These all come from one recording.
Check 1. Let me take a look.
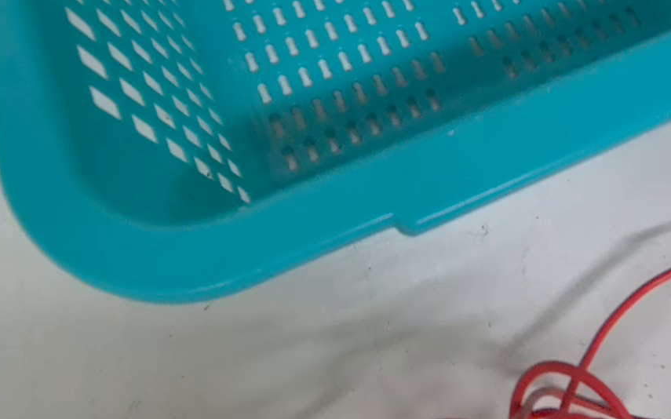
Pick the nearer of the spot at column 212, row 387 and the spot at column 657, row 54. the spot at column 657, row 54
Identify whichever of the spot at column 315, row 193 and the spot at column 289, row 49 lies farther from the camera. the spot at column 289, row 49
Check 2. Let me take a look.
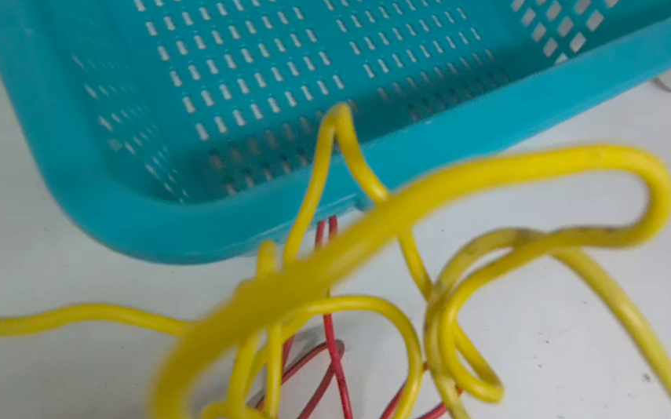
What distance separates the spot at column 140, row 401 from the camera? 20.7 cm
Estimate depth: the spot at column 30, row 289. 22.2 cm
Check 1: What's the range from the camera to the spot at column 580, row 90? 9.9 cm
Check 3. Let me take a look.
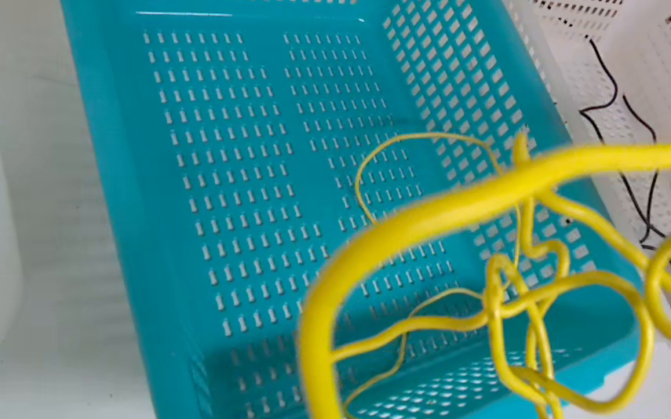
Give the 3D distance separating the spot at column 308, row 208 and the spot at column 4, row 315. 19.9 cm
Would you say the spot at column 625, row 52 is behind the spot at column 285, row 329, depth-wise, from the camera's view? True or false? true
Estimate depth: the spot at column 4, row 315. 18.6 cm
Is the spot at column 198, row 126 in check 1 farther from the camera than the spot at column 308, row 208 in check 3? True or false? false
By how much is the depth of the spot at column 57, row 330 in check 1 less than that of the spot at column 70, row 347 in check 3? 8.3 cm
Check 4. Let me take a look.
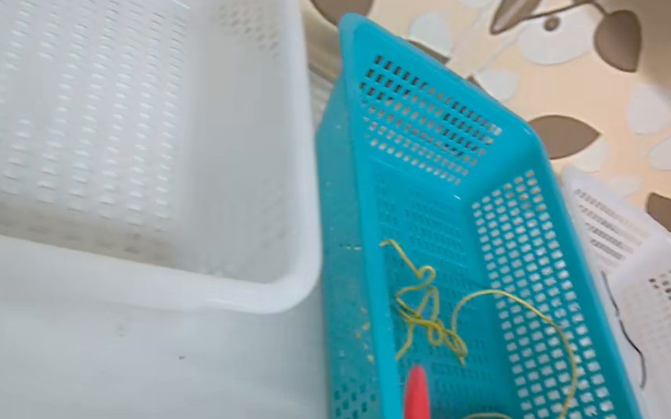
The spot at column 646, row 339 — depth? 62.2 cm
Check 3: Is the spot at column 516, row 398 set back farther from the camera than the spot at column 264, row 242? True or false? false
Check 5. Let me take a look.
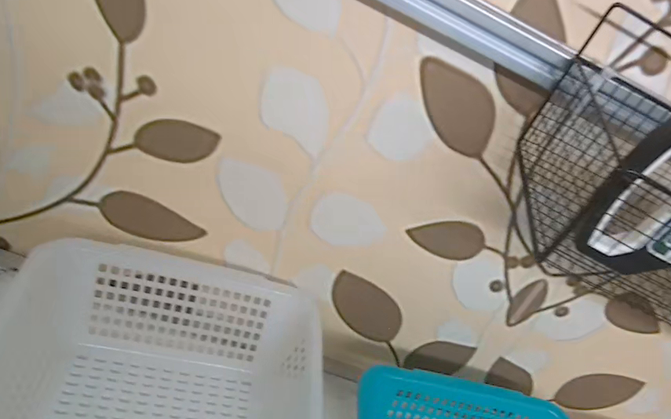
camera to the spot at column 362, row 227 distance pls 55.7 cm
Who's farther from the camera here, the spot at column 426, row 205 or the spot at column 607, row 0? the spot at column 426, row 205
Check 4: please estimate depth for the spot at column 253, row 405 32.9 cm
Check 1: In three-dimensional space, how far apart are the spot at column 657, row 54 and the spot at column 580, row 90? 1.9 cm
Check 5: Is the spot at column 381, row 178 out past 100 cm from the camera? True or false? false
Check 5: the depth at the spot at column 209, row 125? 52.2 cm
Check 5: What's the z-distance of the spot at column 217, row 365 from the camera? 58.0 cm
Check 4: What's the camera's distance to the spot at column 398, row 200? 52.1 cm
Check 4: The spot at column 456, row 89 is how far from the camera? 49.5 cm
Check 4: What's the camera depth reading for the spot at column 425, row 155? 54.1 cm
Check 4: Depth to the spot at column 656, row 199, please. 71.8 cm
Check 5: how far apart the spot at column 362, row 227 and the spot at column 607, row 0 29.8 cm
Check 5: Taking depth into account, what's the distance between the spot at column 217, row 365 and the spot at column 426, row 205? 27.5 cm
